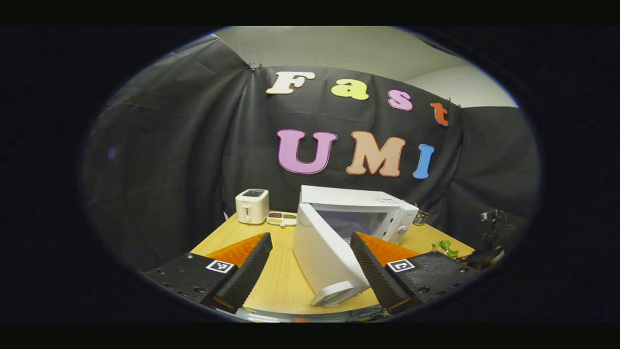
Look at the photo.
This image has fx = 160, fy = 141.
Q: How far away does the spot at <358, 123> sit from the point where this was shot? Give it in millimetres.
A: Around 754 millimetres.
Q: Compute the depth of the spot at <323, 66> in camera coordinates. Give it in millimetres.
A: The camera is 676 millimetres from the spot at <323, 66>.
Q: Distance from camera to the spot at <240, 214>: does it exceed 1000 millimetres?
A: no
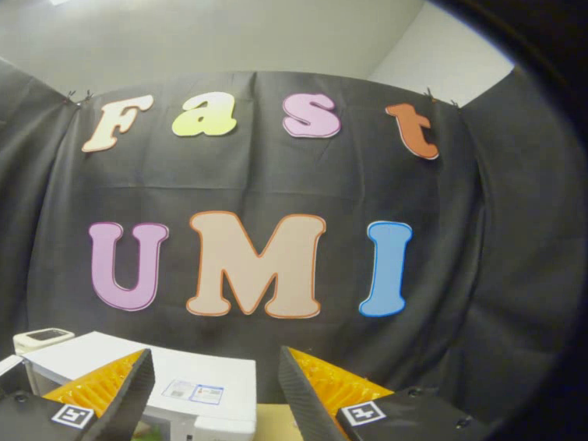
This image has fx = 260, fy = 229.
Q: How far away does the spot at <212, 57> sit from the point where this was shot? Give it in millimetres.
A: Around 835 millimetres.
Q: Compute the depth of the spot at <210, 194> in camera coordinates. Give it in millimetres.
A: The camera is 665 millimetres from the spot at <210, 194>.
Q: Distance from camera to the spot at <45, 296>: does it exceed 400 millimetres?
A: yes
